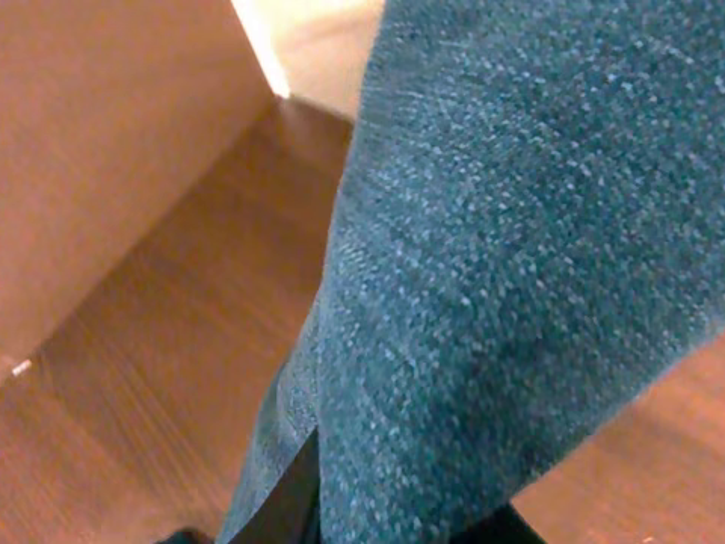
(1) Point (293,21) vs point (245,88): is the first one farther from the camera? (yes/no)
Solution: no
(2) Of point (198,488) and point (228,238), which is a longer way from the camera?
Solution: point (228,238)
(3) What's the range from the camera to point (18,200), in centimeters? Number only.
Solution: 46.5
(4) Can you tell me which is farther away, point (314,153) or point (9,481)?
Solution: point (314,153)
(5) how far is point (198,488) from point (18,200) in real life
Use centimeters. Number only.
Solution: 30.8
